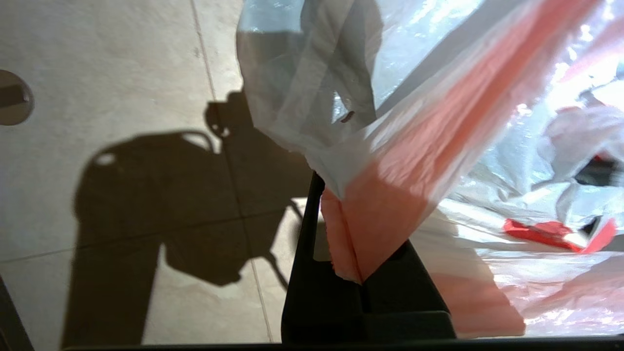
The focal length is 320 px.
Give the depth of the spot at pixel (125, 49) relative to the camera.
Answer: 34.0 cm
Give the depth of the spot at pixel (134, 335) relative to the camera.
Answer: 41.3 cm
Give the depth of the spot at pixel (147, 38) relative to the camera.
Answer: 33.9 cm
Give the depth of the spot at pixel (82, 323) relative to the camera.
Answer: 40.5 cm
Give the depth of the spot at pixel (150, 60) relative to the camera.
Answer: 34.4 cm
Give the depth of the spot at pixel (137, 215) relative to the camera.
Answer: 38.0 cm
